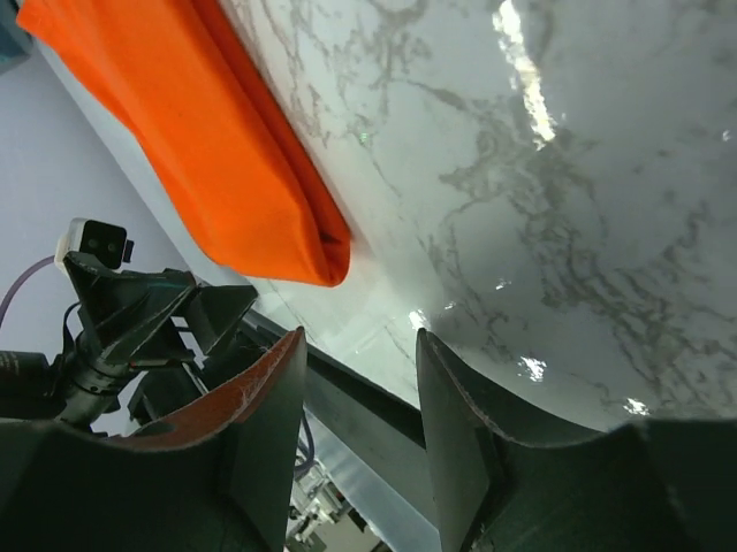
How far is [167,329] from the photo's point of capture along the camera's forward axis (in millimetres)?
390

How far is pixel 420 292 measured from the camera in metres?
0.140

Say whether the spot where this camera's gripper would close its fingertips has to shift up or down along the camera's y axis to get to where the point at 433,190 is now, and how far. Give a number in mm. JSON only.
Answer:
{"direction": "up", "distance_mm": 41}

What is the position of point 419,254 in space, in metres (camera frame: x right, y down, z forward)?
(0.015, -0.006, 0.127)

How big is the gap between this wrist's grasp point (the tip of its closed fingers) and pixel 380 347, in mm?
55

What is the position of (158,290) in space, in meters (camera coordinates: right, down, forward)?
(-0.149, 0.010, 0.322)

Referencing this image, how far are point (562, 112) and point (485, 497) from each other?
5.9 centimetres

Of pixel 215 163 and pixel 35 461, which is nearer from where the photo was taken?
pixel 35 461

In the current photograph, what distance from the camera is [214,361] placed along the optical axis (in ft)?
1.714

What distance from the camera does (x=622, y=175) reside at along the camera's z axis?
0.216ft

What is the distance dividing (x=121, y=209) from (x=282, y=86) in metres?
0.714

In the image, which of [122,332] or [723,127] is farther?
[122,332]

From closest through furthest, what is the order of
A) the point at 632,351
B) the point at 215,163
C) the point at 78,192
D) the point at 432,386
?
the point at 632,351 → the point at 432,386 → the point at 215,163 → the point at 78,192

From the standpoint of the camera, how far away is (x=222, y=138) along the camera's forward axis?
0.522ft

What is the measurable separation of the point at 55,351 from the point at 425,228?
797mm

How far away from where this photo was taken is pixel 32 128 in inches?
26.13

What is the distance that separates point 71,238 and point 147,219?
37.6 cm

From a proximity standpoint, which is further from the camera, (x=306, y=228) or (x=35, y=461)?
(x=306, y=228)

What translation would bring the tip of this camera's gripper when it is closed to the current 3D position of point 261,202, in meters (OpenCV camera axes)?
(-0.036, -0.048, 0.016)

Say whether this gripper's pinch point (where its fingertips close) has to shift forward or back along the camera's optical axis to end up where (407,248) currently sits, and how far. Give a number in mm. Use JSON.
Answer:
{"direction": "back", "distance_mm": 19}

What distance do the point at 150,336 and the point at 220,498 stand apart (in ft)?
0.974

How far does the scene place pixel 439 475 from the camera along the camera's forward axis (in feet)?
0.358

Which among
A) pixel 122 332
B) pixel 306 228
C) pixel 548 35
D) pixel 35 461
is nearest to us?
pixel 35 461

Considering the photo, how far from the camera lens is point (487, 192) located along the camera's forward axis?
91mm

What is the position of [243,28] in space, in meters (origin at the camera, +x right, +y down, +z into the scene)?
(-0.036, -0.072, 0.130)

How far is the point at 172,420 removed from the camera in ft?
0.255

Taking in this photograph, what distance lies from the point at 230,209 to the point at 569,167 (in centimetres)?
15.4
